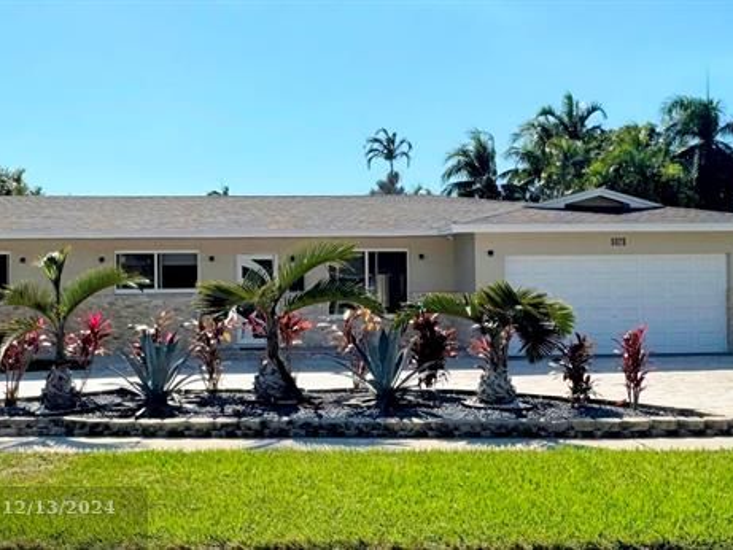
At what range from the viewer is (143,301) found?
17.0 meters

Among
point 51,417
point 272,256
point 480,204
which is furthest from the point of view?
point 480,204

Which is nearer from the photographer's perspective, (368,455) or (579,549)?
(579,549)

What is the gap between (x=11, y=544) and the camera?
4.86 m

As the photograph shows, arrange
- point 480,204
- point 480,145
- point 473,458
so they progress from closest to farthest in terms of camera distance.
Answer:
point 473,458, point 480,204, point 480,145

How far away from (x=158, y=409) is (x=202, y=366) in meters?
1.65

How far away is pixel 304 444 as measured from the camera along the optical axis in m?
8.19

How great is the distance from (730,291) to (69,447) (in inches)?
571

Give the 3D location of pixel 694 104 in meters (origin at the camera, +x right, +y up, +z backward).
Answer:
(15.21, 8.01, -41.38)

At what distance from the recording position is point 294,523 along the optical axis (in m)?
5.32

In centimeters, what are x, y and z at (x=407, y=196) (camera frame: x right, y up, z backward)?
(111, 217, -2336)

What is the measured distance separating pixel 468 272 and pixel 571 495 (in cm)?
1155

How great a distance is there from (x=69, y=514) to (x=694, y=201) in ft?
112

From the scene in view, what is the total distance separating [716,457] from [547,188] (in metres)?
29.5

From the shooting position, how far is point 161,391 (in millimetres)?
9366

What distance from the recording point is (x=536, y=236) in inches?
682

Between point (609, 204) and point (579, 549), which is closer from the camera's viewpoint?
point (579, 549)

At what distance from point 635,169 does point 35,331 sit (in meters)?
25.7

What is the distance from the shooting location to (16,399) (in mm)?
9992

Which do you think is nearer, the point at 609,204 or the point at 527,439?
the point at 527,439

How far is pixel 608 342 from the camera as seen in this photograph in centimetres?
1759

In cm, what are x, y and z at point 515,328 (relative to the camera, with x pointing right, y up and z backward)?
(169, -61, -986)

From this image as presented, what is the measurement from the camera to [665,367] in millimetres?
15520
